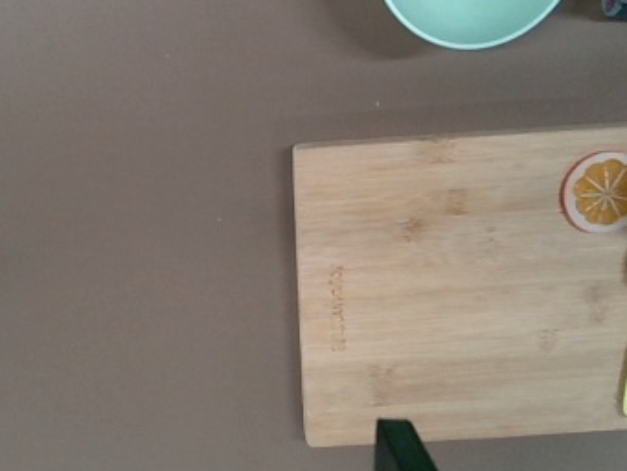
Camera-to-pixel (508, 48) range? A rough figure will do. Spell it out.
forty-nine centimetres
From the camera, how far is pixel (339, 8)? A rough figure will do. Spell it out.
forty-six centimetres
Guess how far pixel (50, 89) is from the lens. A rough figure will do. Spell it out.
forty-six centimetres
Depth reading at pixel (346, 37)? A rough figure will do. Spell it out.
forty-seven centimetres
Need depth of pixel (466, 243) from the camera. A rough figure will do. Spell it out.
fifty-two centimetres
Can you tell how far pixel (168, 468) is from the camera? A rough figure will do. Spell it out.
fifty-eight centimetres
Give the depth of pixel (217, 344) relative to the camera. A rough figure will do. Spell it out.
fifty-four centimetres
